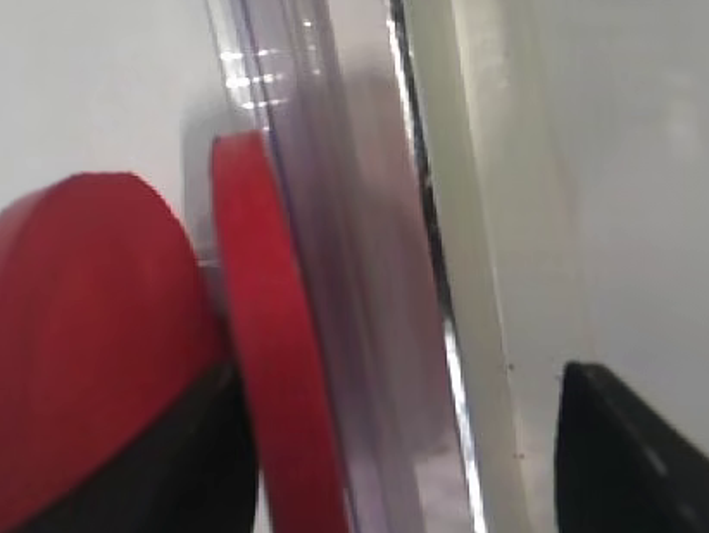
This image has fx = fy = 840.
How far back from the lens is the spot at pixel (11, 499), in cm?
It's 9.7 centimetres away.
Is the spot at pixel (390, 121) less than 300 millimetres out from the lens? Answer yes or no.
yes
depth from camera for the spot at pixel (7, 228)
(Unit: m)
0.111 metres or so.
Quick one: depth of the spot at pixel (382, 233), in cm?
Approximately 16.7 centimetres.
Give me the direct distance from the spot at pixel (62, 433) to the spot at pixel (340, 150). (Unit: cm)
Somewhere around 8.0 centimetres.
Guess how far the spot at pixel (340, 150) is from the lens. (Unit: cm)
I'd say 16.4 centimetres.
